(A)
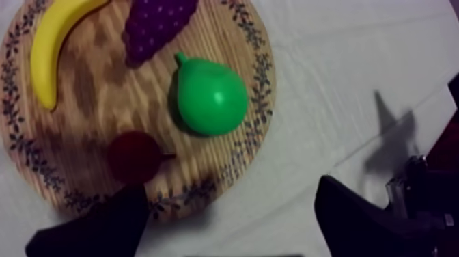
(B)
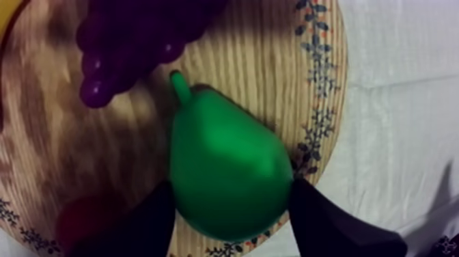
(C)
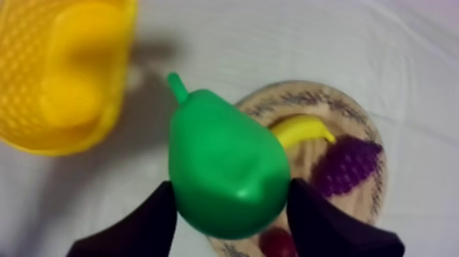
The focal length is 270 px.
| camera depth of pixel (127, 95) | 14 inches. |
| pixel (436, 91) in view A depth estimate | 19 inches. |
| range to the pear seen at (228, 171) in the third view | 5 inches. |
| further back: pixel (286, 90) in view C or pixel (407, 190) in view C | Pixel (407, 190) in view C. |
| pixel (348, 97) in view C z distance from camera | 16 inches. |
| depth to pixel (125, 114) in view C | 14 inches. |
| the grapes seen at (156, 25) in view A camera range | 9 inches. |
